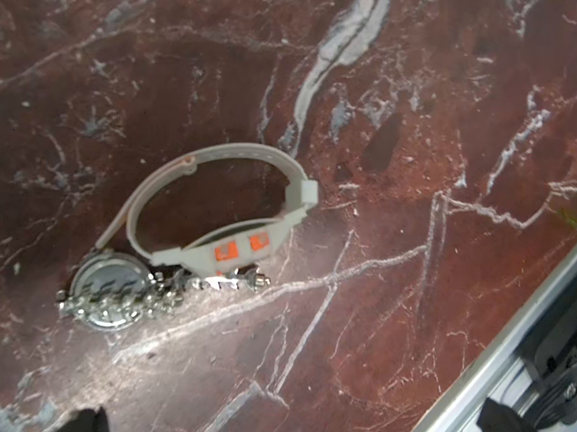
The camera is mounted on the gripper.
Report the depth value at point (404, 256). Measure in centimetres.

~19.8 cm.

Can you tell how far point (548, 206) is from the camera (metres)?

~0.232 m.

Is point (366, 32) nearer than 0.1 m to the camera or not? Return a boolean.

False

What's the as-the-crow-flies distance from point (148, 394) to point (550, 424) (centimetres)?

~23.5 cm.

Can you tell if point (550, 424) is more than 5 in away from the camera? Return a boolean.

True

